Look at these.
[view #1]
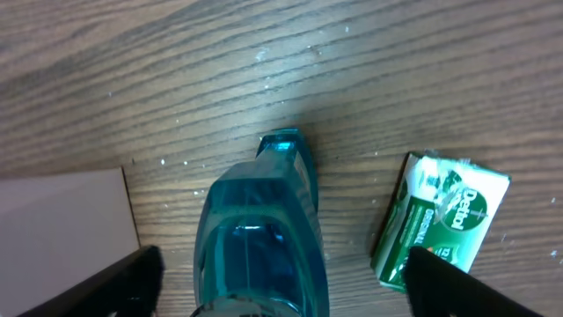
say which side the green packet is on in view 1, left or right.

right

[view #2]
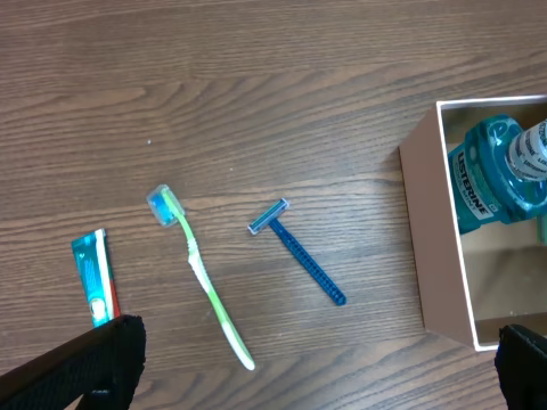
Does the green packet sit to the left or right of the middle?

left

